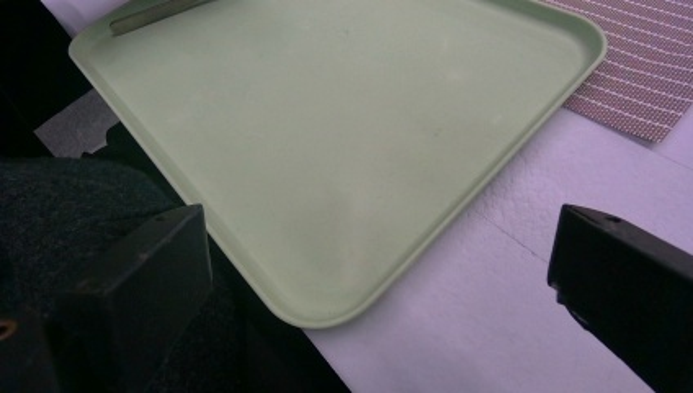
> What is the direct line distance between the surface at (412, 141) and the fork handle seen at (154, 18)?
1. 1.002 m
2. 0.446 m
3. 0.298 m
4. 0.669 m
3
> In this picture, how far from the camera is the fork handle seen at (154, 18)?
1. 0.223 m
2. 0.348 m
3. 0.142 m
2
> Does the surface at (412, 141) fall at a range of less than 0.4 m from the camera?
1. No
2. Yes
2
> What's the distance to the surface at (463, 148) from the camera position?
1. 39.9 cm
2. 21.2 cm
2
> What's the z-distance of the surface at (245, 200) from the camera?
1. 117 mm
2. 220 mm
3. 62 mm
2
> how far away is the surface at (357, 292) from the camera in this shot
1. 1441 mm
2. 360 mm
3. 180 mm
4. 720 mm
3
